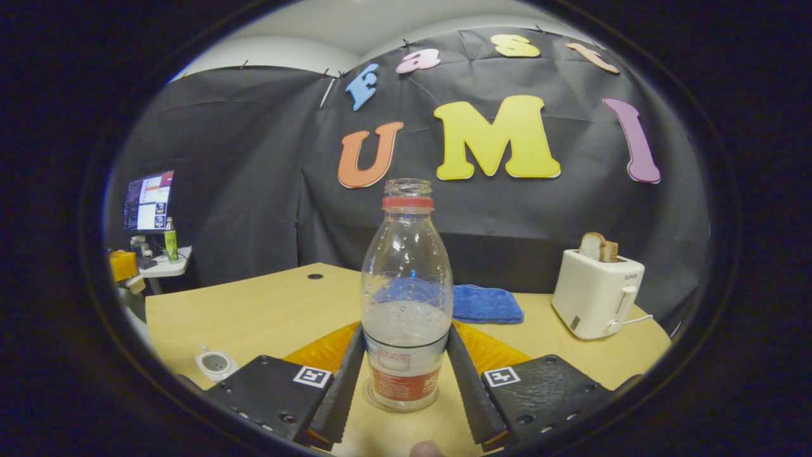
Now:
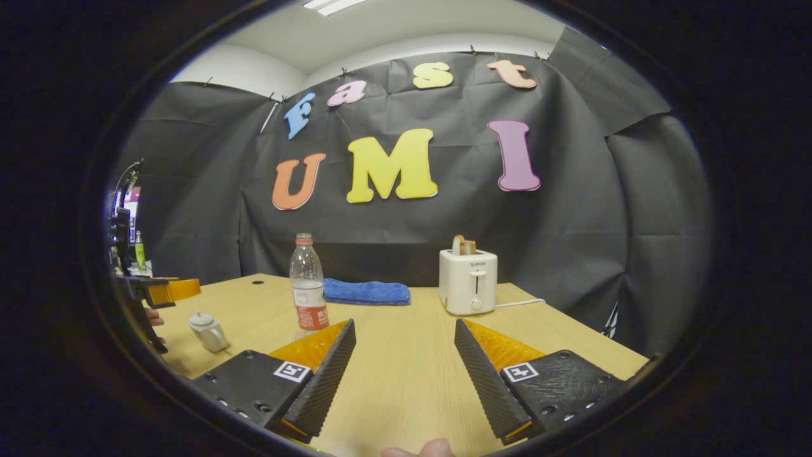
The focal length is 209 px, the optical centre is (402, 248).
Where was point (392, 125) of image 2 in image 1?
[487, 91]
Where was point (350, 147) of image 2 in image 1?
[437, 113]
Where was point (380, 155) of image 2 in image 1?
[480, 122]
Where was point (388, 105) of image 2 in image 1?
[474, 70]
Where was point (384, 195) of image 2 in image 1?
[490, 172]
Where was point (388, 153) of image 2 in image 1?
[490, 121]
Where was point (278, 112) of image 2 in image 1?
[337, 87]
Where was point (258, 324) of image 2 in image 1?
hidden
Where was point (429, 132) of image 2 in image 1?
[537, 99]
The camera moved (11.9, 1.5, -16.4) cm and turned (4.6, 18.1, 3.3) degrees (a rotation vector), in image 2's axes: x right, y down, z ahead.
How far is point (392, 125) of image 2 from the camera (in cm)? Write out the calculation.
In image 1: (487, 91)
Lens distortion: too large to triangulate
Estimated depth ≈ 70.7 cm
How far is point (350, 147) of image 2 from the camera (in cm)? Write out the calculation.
In image 1: (437, 113)
Lens distortion: too large to triangulate
Estimated depth ≈ 76.3 cm
